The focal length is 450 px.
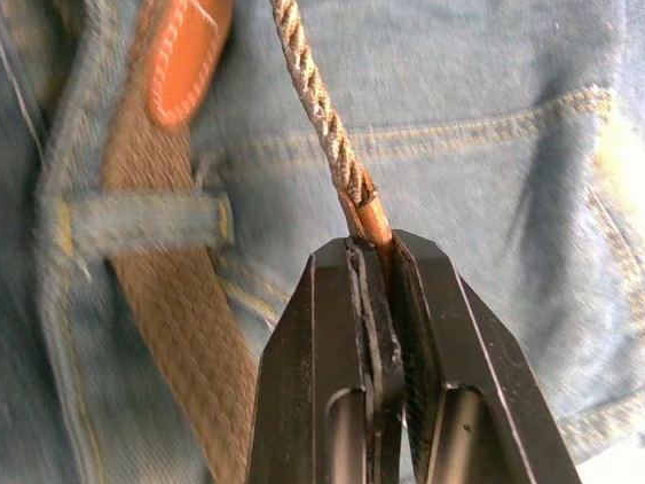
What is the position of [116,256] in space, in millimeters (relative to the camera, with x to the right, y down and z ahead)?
(-51, 3, 112)

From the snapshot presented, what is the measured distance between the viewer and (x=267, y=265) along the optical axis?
14.3 centimetres

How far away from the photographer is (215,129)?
5.57 inches

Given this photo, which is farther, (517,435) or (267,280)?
(267,280)

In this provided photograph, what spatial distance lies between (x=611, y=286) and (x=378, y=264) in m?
0.182

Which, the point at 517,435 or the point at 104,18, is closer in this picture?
the point at 517,435

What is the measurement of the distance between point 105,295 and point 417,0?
6.49 inches

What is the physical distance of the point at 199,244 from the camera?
12.8 centimetres

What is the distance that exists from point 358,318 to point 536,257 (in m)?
0.162

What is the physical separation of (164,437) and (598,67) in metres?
0.235

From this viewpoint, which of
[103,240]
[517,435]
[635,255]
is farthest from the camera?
[635,255]

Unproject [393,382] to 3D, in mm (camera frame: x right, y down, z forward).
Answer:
(10, 20, 66)

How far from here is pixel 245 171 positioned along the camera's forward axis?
0.473 ft

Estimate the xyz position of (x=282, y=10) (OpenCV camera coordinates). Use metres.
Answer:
(-0.009, -0.049, 0.095)

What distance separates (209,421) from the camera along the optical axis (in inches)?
4.29

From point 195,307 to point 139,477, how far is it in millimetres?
43

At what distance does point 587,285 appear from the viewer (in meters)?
0.206

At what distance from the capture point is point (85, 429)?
110mm

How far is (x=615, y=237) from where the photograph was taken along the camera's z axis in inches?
8.57

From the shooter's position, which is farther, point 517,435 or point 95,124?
point 95,124

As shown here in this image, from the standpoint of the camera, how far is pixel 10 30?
4.56 inches

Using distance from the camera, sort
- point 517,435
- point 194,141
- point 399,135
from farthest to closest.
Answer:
point 399,135 > point 194,141 > point 517,435

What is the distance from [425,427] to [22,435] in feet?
0.325
